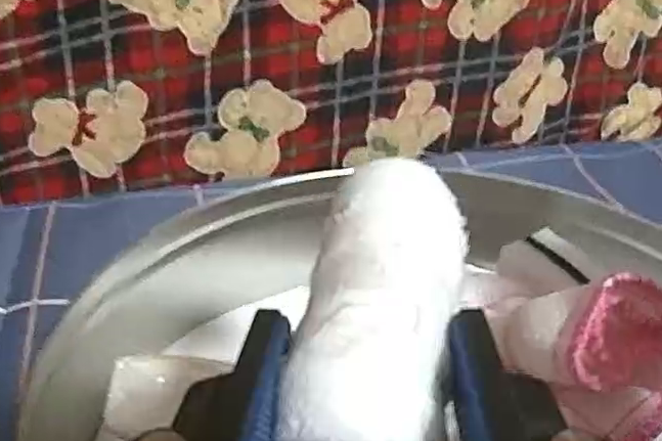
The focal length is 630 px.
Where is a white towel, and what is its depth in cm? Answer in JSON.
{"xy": [360, 410], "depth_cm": 9.2}
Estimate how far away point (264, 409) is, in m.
0.09
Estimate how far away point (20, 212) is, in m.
0.33
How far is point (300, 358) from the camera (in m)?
0.10
